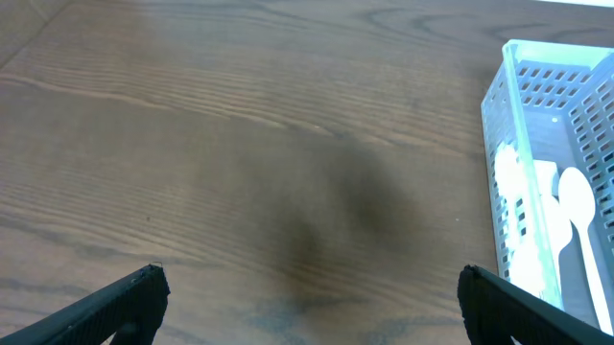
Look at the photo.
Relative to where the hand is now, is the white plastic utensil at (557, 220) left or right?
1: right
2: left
1
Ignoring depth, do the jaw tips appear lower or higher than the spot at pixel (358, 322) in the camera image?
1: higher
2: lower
1
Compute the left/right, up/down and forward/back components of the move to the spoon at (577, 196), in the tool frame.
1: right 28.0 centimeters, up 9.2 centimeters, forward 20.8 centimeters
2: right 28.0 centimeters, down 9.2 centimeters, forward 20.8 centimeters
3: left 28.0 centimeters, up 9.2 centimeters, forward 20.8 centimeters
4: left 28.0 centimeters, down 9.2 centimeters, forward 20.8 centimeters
2
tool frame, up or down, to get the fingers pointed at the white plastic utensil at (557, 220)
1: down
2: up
1
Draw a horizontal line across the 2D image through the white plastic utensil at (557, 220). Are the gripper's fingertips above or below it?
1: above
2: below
2
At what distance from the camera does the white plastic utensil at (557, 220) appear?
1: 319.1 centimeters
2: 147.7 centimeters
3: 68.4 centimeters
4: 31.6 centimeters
4
